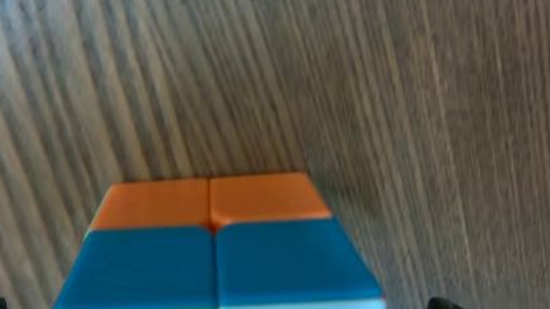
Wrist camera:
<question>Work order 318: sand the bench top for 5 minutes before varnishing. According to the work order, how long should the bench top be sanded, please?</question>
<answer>5 minutes</answer>
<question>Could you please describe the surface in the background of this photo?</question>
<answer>It is a brown surface with a streaky wood grain.</answer>
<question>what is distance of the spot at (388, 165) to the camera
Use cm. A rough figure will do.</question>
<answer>11 cm</answer>
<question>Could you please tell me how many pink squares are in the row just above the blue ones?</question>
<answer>Those squares are orange, not pink; there are two.</answer>
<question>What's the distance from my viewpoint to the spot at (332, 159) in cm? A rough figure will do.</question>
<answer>11 cm</answer>
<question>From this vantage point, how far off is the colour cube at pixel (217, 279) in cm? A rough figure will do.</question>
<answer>7 cm</answer>
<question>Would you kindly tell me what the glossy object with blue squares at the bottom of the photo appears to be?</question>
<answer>A puzzle cube</answer>
